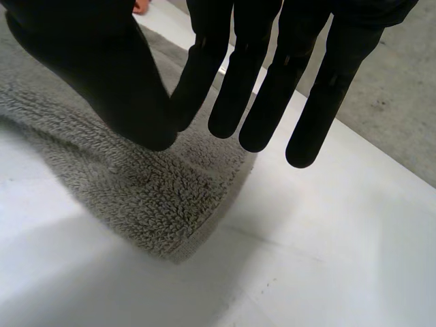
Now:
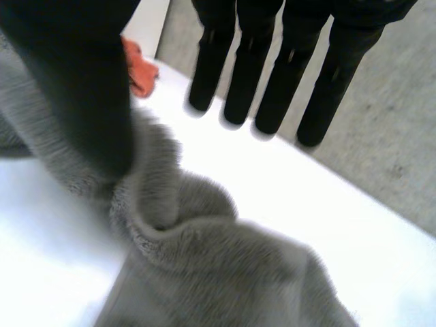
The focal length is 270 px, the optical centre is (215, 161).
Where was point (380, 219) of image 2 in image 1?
[360, 146]
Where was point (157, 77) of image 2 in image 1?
[151, 1]
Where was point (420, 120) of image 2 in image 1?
[408, 55]
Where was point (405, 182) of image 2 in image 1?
[385, 116]
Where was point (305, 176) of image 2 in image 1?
[295, 105]
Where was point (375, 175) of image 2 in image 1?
[360, 110]
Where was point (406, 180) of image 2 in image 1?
[387, 114]
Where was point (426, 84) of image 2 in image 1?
[419, 18]
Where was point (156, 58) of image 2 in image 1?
out of view
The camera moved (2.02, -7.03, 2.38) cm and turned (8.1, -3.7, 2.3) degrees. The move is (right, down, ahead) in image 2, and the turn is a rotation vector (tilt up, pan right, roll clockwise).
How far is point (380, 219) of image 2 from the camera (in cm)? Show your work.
In image 1: (360, 146)
Lens distortion: small
Corrected for the turn = (360, 146) rotated by (-8.1, 3.7, -2.3) degrees = (383, 178)
Disparity in y = 178 - 219 = -41 px
Pixels from centre = 178 - 161 = 17 px
Depth = (focal length * move down - pixels from centre * move ahead) / disparity = (270 * (-7.03) - 17 * 2.38) / (-41) = (-1898.1 - 40.46) / (-41) = -1938.56 / (-41) = 47.3 cm
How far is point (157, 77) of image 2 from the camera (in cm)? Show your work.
In image 1: (151, 1)
Lens distortion: small
Corrected for the turn = (151, 1) rotated by (-8.1, 3.7, -2.3) degrees = (168, 53)
Disparity in y = 53 - 77 = -24 px
Pixels from centre = 53 - 161 = -108 px
Depth = (focal length * move down - pixels from centre * move ahead) / disparity = (270 * (-7.03) - (-108) * 2.38) / (-24) = (-1898.1 - (-257.04)) / (-24) = -1641.06 / (-24) = 68.4 cm
